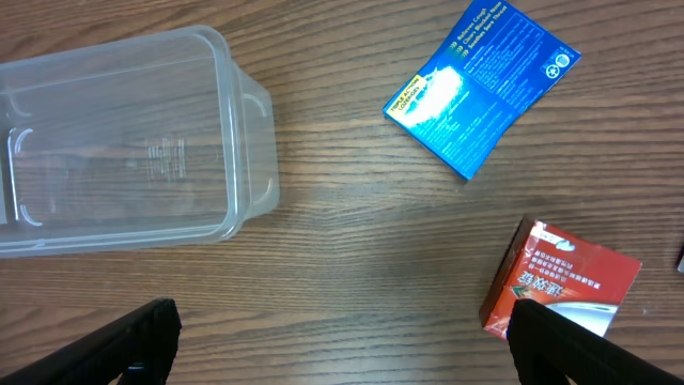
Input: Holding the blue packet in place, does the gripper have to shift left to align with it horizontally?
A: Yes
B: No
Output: B
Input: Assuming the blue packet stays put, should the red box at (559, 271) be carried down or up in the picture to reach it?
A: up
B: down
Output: A
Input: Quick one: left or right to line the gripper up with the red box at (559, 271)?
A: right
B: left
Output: A
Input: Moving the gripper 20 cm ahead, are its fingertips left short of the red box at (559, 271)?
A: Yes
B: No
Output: B
